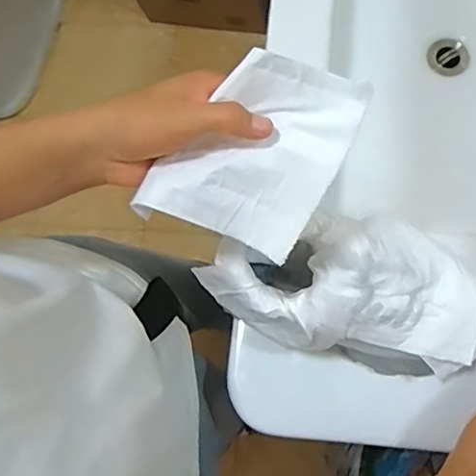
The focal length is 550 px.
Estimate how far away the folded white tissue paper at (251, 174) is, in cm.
35.0
